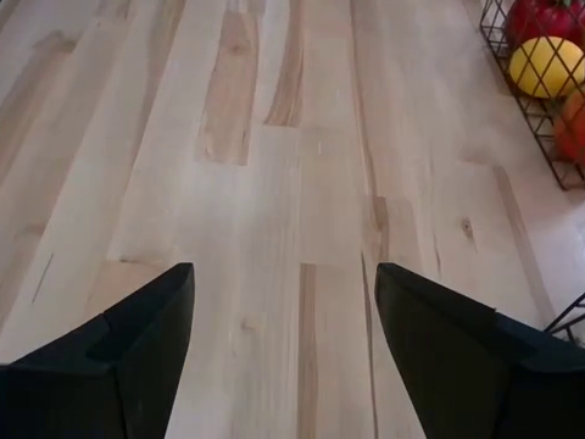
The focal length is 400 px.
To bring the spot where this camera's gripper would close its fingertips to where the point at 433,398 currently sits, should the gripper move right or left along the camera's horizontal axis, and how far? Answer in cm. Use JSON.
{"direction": "right", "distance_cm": 2.7}

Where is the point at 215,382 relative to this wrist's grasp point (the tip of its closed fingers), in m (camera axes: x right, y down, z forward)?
(-0.046, 0.076, 0.116)

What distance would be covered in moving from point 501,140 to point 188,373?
1.085ft

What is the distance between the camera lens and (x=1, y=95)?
316 millimetres

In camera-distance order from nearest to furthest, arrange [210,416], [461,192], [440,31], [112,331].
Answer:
[112,331] < [210,416] < [461,192] < [440,31]

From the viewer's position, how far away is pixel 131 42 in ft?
1.235

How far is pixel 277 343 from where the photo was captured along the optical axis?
0.800ft

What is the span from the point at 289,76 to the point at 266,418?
0.971ft

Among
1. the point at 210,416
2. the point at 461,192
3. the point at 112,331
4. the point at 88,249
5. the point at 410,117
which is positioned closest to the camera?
the point at 112,331

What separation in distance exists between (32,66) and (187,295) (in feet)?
1.184

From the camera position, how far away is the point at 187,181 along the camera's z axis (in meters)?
0.298

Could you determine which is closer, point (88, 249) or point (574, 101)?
point (88, 249)

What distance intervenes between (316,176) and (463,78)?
0.213 meters

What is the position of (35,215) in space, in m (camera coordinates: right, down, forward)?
(-0.179, -0.003, 0.263)

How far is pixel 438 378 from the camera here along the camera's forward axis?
0.081m

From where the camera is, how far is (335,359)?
0.245 meters

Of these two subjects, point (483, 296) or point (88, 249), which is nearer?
point (88, 249)

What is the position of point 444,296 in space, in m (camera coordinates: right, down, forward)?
(0.032, 0.016, 0.087)

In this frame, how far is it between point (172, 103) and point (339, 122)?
14.8cm

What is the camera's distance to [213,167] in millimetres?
309

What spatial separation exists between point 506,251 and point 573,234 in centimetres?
6.4

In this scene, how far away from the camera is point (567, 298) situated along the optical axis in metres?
0.294

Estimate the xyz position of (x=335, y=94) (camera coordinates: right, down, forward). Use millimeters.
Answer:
(40, -117, 376)

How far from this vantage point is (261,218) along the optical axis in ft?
0.952

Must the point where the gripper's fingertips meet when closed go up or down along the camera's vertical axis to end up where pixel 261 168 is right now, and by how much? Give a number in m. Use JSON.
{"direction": "up", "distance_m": 0.058}

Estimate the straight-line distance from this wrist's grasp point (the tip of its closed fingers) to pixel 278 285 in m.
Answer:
0.157

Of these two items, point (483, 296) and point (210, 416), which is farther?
point (483, 296)
